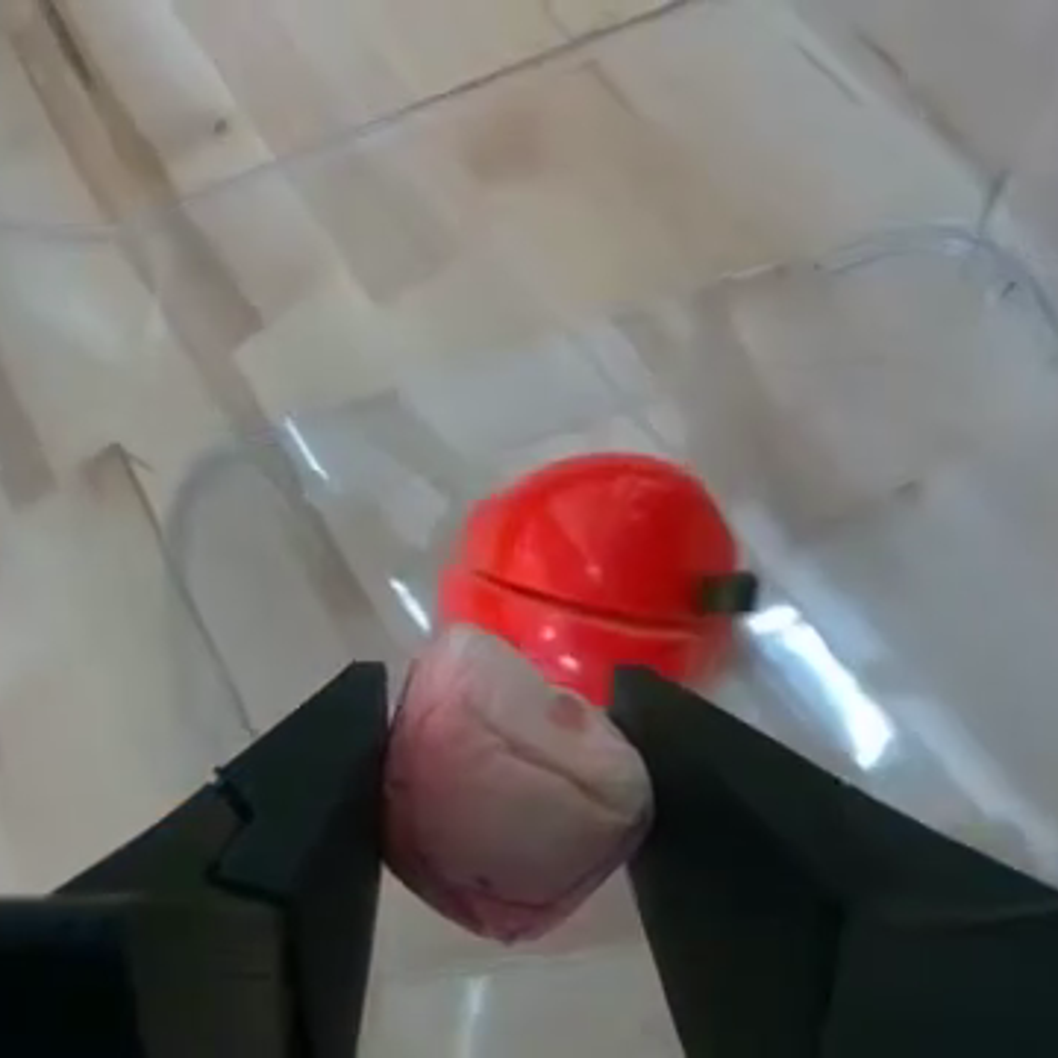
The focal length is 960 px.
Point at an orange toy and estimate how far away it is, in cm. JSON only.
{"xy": [595, 574], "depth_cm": 17.7}
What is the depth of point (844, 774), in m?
0.20
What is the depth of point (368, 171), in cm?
28.6
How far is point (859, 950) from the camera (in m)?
0.06
